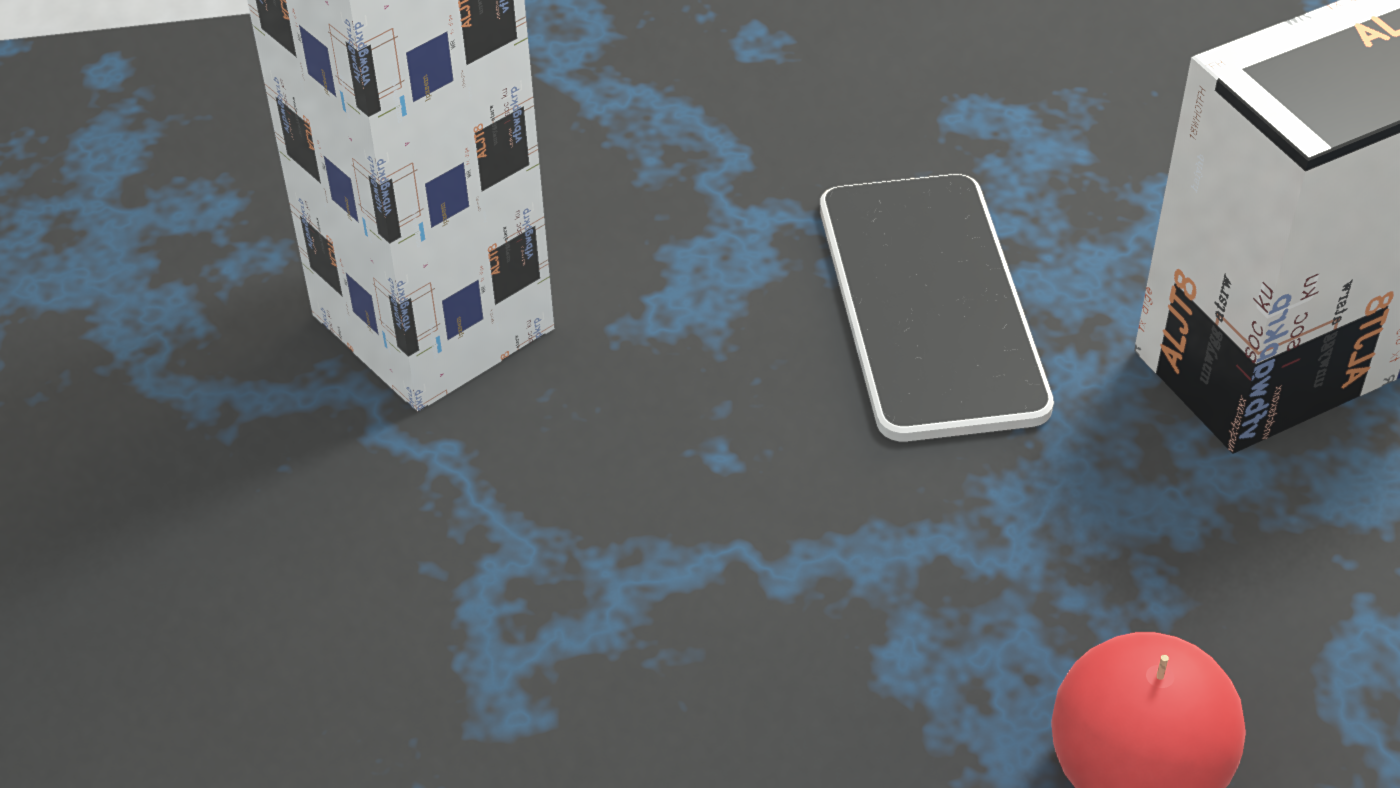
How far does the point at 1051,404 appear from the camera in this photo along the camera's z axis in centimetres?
83.6

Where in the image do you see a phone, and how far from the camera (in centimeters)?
[933,309], 87.2 centimeters

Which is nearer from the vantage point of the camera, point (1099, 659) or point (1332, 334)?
point (1099, 659)

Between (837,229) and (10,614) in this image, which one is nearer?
(10,614)

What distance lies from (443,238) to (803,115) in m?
0.23

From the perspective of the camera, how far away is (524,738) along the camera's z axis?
742 mm

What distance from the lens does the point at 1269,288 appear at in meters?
0.76

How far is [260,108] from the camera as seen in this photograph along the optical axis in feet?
3.21

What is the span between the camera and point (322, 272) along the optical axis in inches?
33.47

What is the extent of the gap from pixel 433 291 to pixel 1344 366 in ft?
1.16

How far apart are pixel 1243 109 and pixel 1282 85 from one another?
0.02 meters

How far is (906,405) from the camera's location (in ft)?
2.74

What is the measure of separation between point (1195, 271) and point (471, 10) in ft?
0.94

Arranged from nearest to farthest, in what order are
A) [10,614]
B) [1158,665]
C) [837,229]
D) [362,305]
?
[1158,665]
[10,614]
[362,305]
[837,229]

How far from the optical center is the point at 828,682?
757 millimetres

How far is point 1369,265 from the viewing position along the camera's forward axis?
78.2 centimetres

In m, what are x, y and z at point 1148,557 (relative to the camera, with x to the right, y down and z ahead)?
(0.167, 0.061, 0.793)

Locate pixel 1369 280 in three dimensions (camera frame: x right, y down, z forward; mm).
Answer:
(248, -42, 789)
